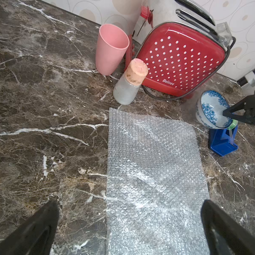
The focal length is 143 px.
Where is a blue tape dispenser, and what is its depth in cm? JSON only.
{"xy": [221, 143], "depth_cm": 45.9}
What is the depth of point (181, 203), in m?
0.370
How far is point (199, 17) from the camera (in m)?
0.376
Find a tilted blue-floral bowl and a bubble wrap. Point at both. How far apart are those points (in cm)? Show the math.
Tilted blue-floral bowl: at (211, 109), depth ~ 45.3 cm
Bubble wrap: at (152, 176), depth ~ 36.5 cm
Offset across the image ~ 26.4 cm
Depth offset = 45.3 - 36.5 = 8.8 cm
Total distance = sqrt(offset across the image**2 + depth offset**2) = sqrt(26.4**2 + 8.8**2) = 27.8 cm
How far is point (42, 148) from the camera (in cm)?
29.2
